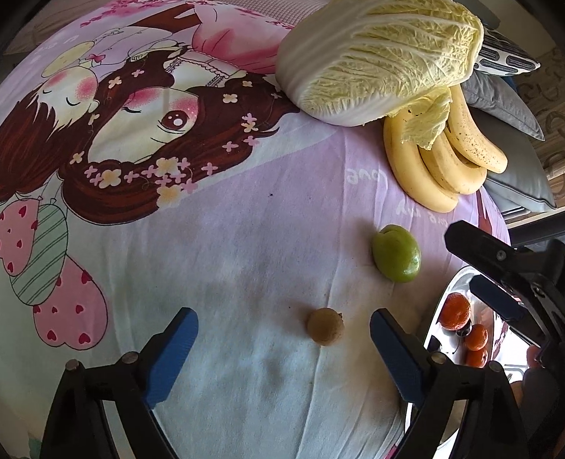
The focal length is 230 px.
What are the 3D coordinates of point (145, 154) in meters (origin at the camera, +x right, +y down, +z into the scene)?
(-0.095, -0.054, 0.133)

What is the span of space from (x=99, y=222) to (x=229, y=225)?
8.9cm

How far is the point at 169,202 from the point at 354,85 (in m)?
0.148

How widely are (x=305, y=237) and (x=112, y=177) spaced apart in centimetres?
14.3

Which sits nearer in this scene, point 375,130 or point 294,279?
point 294,279

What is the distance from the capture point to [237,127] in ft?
0.534

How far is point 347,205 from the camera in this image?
17.8cm

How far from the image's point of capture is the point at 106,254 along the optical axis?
109 mm

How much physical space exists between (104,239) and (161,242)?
0.134ft

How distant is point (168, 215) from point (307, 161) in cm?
11.1

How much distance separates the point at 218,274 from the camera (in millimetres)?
133

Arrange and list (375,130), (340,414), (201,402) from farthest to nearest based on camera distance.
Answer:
(375,130) → (340,414) → (201,402)

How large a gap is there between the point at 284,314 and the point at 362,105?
161mm

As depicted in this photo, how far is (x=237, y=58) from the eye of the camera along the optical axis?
18.7 cm

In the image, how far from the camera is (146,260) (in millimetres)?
119

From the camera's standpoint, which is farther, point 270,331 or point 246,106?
point 246,106

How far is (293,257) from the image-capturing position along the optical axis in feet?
0.499

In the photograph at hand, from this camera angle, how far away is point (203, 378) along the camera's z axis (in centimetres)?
11.1

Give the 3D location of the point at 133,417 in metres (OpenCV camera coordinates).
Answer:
(-0.037, 0.046, 0.032)

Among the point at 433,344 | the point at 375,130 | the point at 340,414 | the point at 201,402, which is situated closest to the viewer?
the point at 201,402

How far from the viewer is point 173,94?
14.8 centimetres

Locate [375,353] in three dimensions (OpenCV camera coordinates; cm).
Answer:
(7.8, 10.1, 15.6)
